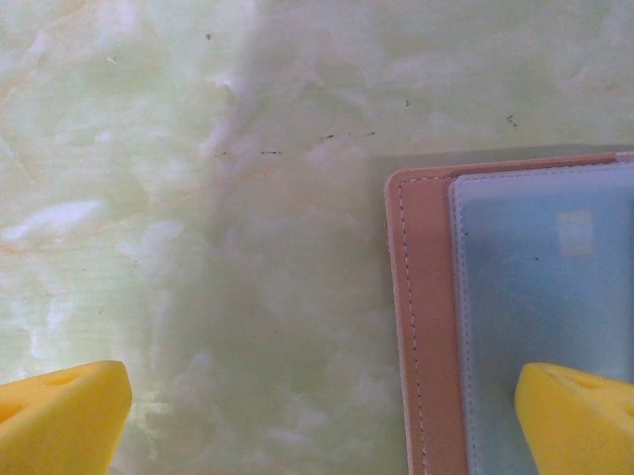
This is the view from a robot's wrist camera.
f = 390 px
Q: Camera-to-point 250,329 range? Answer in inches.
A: ~4.2 inches.
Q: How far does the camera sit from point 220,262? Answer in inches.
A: ~4.3 inches.
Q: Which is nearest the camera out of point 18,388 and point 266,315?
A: Point 18,388.
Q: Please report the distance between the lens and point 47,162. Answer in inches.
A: ~4.5 inches.
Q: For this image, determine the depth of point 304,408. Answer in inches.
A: ~4.1 inches.
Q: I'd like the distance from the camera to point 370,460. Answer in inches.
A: ~4.0 inches.
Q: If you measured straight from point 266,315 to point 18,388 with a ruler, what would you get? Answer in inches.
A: ~2.2 inches.
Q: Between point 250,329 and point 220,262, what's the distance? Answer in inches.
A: ~0.8 inches.
